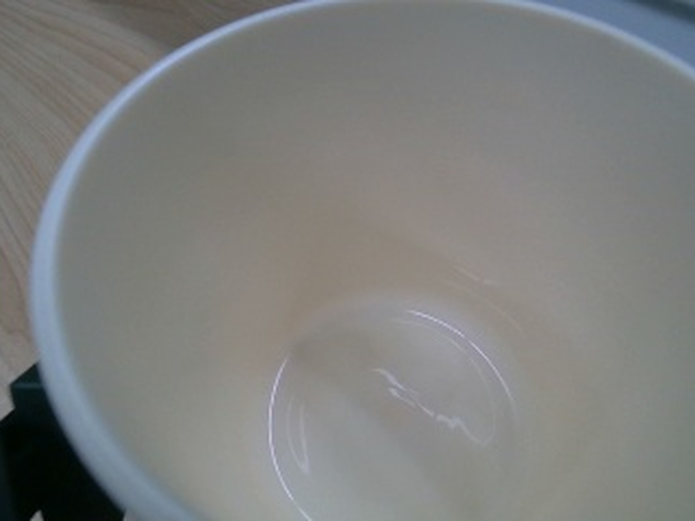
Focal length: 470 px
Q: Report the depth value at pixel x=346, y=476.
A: 97 millimetres
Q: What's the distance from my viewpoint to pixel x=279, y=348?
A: 112 millimetres
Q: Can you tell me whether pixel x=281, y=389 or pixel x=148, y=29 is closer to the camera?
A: pixel x=281, y=389
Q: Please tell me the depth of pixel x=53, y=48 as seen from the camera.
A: 234 millimetres
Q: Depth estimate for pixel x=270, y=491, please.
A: 96 millimetres
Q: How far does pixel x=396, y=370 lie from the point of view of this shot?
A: 111 millimetres
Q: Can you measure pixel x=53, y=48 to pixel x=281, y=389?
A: 226 millimetres
